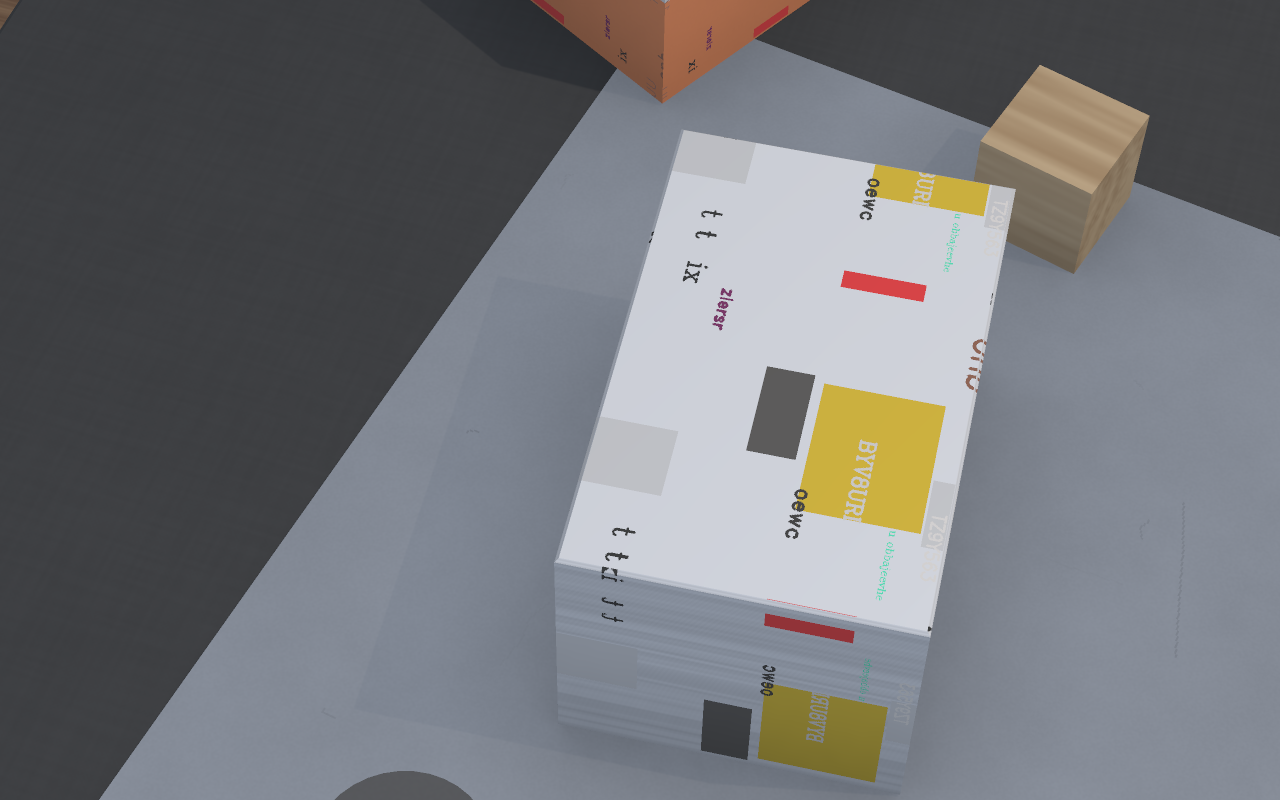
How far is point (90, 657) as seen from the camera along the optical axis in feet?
1.98

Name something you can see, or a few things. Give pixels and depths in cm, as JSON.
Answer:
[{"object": "box", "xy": [779, 461], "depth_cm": 55.5}]

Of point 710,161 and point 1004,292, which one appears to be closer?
point 710,161

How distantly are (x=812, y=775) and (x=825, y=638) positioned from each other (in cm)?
5.8

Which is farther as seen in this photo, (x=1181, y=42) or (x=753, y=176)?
(x=1181, y=42)

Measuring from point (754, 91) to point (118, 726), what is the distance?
0.24m

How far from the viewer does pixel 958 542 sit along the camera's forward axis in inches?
24.62

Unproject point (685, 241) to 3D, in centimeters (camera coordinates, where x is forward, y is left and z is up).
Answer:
(59.0, -1.0, 3.5)

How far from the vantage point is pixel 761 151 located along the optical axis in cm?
60.6

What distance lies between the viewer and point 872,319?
0.58 m

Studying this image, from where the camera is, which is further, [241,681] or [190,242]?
[190,242]

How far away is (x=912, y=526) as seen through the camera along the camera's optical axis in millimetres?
546

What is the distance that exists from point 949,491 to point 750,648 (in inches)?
2.06

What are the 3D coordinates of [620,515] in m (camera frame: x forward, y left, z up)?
(0.547, 0.004, -0.024)

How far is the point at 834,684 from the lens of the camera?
0.55 m

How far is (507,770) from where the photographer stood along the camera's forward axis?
1.931ft

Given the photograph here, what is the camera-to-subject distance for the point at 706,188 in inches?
23.58

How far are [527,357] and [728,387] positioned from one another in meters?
0.10
